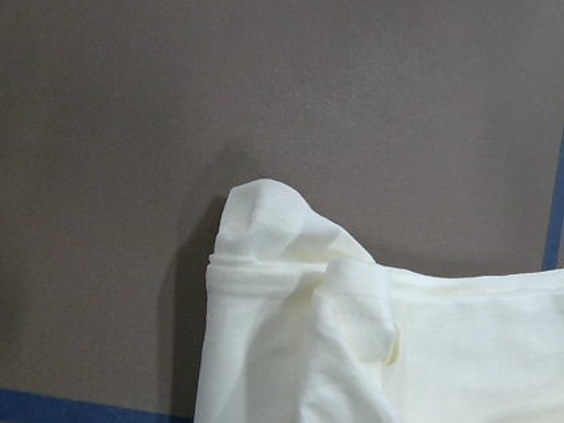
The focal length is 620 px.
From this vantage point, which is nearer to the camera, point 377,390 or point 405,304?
point 377,390

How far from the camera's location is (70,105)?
0.695ft

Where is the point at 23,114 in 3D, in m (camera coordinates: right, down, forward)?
(-0.084, -0.031, 0.206)

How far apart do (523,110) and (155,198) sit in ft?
0.618

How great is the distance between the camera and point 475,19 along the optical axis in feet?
0.955

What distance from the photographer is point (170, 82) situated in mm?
227

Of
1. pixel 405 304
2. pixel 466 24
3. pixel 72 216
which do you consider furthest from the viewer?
pixel 466 24

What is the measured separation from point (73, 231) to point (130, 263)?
21mm

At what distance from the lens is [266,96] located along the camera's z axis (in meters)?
0.242

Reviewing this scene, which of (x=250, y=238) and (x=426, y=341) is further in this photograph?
(x=426, y=341)

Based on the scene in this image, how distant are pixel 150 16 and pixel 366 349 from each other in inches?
5.68

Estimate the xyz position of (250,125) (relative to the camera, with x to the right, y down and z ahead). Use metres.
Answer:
(-0.012, -0.033, 0.239)

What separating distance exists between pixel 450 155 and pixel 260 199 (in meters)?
0.105

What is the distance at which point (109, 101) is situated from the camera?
217 millimetres

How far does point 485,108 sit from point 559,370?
0.129 m

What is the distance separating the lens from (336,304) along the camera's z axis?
0.223 m

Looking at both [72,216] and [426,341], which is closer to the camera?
[72,216]

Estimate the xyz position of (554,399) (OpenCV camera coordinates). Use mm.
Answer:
(127, 88, 282)

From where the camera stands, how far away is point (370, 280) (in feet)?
0.748

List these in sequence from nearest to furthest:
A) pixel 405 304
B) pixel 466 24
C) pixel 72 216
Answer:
pixel 72 216
pixel 405 304
pixel 466 24

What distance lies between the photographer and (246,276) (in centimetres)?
21.8

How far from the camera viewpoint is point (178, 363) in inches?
8.69

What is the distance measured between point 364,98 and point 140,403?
0.149 m
